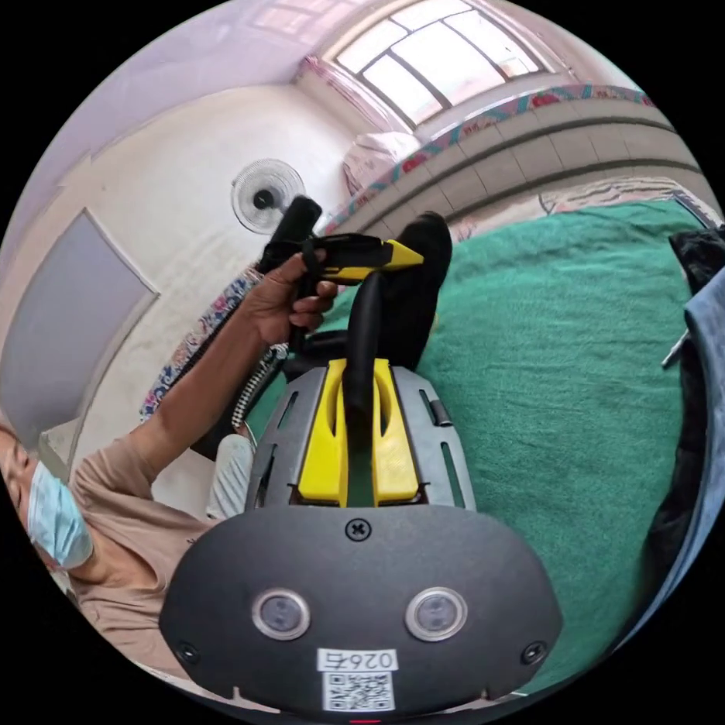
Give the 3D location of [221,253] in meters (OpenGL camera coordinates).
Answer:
(-1.119, 0.867, -1.391)

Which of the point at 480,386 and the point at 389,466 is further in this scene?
the point at 480,386

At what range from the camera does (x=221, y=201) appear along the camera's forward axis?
132.4 cm

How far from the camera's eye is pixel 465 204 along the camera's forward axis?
1039mm

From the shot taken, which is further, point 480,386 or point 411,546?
point 480,386

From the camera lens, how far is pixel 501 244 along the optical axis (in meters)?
0.412

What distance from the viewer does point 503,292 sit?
34.0cm

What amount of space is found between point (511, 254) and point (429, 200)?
3.655 feet

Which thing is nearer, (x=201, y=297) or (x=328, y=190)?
(x=201, y=297)

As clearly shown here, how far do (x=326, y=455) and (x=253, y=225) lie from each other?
1.697 meters

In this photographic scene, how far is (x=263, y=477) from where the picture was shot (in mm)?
63

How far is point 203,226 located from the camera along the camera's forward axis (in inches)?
50.50

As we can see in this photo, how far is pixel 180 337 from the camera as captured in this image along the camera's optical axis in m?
1.252

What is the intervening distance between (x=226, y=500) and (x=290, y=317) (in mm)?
737

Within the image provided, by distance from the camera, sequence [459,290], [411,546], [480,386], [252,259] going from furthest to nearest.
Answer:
[252,259]
[459,290]
[480,386]
[411,546]

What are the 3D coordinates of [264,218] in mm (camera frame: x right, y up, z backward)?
(-676, 995, -1231)

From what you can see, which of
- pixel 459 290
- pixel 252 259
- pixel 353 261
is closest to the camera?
pixel 353 261

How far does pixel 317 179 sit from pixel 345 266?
2.565 metres

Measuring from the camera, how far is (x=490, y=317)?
334mm

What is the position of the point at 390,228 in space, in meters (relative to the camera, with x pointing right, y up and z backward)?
(0.204, 0.963, -1.399)

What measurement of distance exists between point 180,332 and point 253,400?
3.011 feet

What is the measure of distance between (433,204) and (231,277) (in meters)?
1.542

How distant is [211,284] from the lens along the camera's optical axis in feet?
4.502
